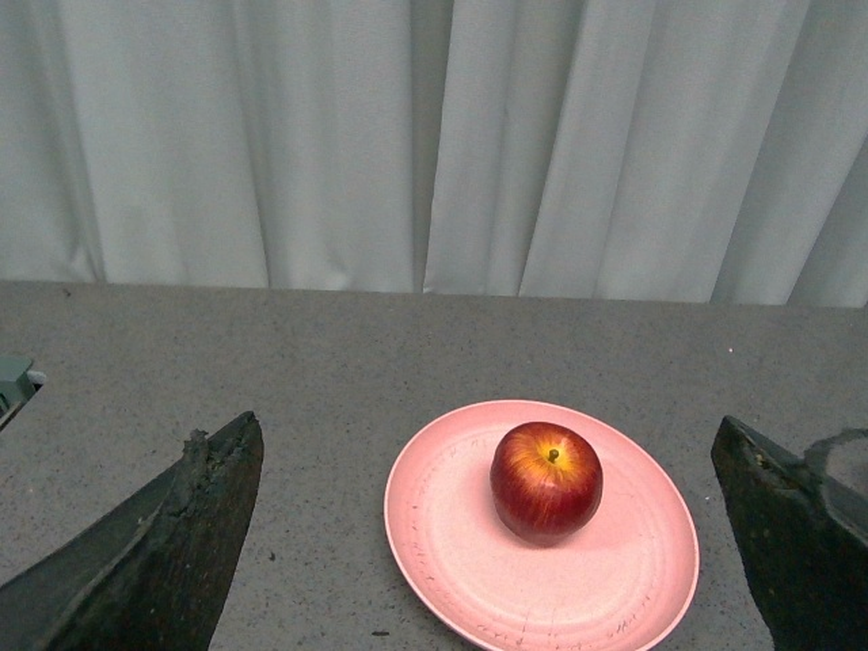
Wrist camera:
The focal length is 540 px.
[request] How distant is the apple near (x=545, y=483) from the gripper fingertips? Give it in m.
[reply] 0.277 m.
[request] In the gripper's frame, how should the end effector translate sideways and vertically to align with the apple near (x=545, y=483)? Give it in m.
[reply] 0.065 m right / 0.198 m down.
